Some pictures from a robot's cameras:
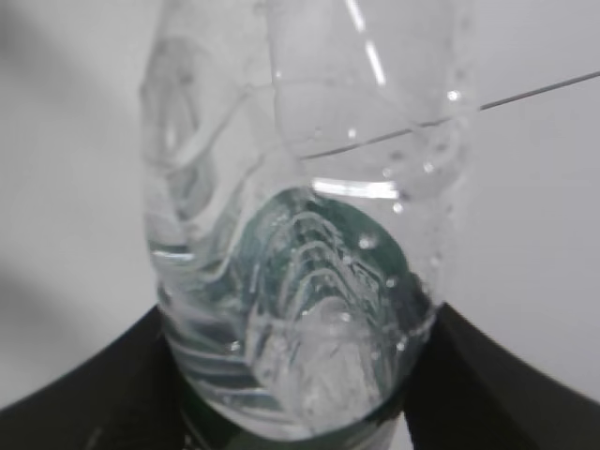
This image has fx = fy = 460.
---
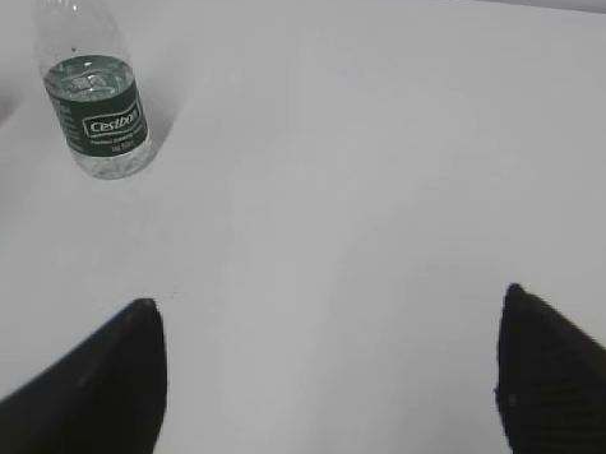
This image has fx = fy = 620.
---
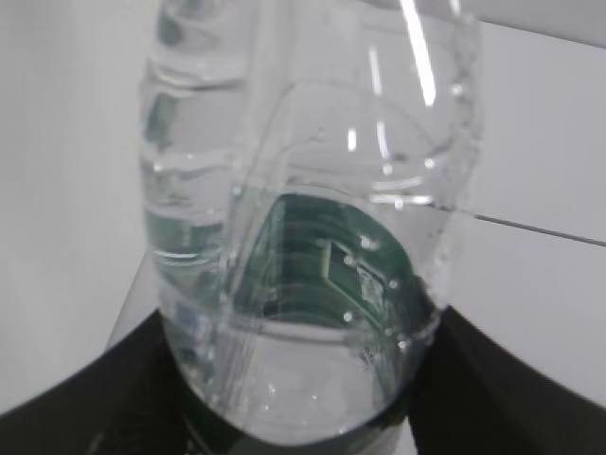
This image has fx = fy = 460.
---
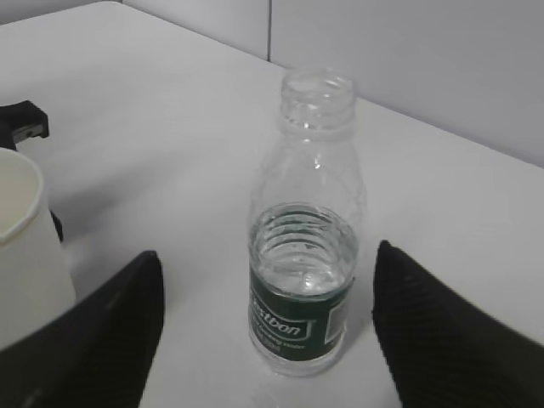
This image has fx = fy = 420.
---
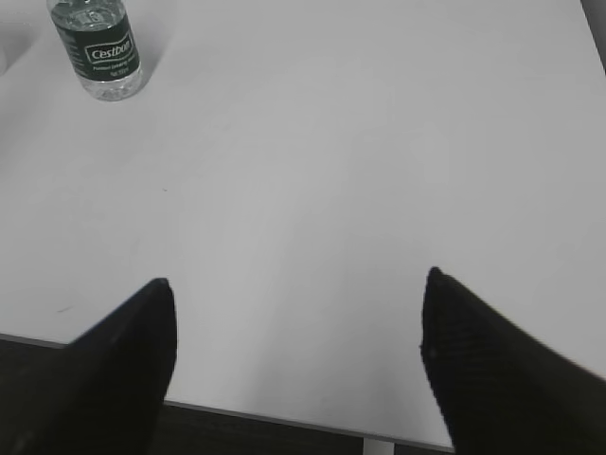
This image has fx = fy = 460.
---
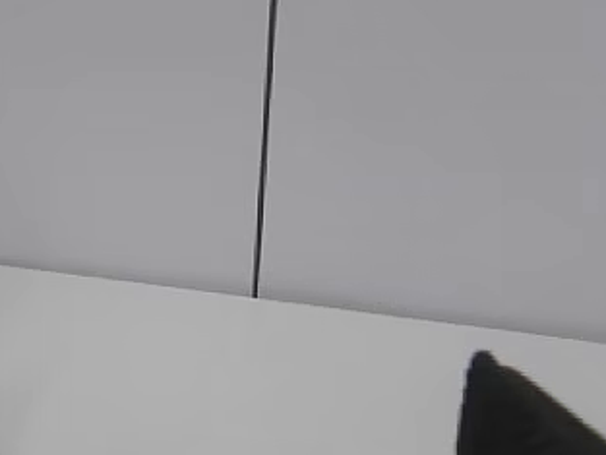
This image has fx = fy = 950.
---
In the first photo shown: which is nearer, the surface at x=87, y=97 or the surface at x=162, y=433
the surface at x=162, y=433
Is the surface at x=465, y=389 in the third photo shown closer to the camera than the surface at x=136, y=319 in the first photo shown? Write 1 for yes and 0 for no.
1
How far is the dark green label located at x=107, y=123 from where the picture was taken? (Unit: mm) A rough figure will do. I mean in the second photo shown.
462 millimetres
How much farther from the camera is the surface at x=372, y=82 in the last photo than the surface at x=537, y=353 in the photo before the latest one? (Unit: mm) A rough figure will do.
542 millimetres
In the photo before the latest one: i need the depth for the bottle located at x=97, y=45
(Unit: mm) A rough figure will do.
407 millimetres
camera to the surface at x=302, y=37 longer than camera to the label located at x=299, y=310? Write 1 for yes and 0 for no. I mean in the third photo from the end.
1
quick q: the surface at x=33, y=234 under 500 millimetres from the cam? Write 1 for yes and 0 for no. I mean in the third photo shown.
1
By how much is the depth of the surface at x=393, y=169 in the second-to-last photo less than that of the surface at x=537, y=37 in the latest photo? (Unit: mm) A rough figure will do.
171 millimetres
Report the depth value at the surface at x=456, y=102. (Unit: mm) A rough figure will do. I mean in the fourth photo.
458 millimetres
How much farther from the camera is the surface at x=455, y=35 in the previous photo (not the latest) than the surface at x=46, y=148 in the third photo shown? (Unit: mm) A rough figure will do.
288 millimetres
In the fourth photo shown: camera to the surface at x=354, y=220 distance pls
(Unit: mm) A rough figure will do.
354 millimetres
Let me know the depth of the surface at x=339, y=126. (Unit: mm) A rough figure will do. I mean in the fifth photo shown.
456 millimetres
